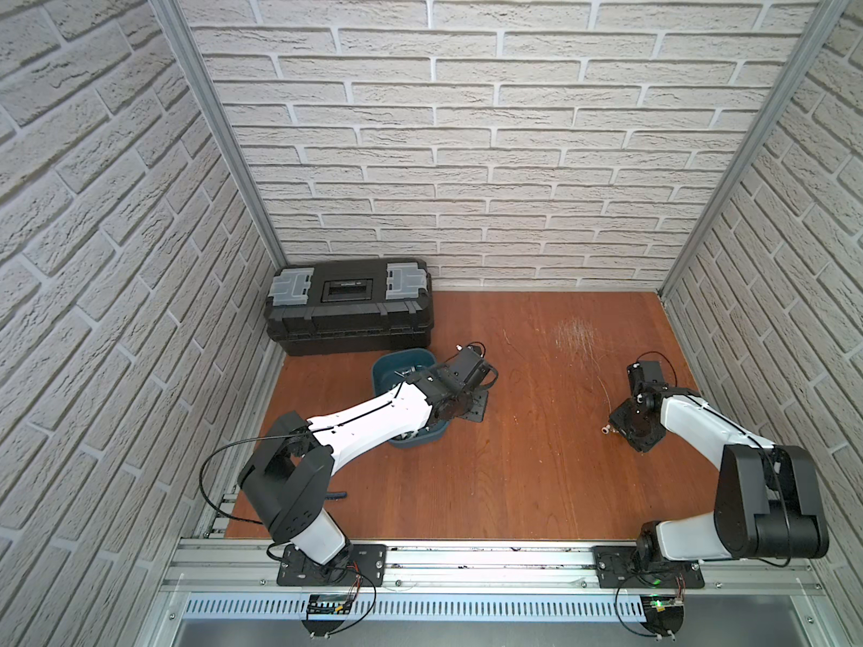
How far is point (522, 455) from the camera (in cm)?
90.5
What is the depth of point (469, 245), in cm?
114.5
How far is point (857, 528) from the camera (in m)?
0.666
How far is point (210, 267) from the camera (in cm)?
85.6
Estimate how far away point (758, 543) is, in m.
0.437
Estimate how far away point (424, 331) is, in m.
1.001
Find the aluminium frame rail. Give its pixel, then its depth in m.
(416, 566), 0.769 m
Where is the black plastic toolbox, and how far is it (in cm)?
(343, 305), 94.8 cm
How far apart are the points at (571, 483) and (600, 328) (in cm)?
47.0
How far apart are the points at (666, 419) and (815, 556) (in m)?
0.238
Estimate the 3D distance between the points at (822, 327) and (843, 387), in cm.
11.3
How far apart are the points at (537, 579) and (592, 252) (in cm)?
85.6
